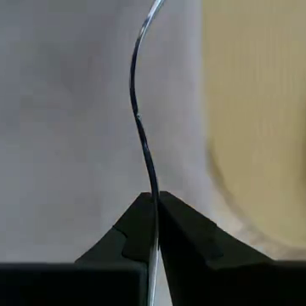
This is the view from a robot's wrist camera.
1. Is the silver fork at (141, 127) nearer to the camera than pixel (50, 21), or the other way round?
Pixel (50, 21) is closer.
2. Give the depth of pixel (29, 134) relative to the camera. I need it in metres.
0.11 metres or so.
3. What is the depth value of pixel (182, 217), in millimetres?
Approximately 80 millimetres.
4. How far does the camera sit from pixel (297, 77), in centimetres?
18 centimetres, roughly.
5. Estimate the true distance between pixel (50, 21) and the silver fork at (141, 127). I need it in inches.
The distance is about 2 inches.
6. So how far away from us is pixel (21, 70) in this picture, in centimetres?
Maybe 10 centimetres.
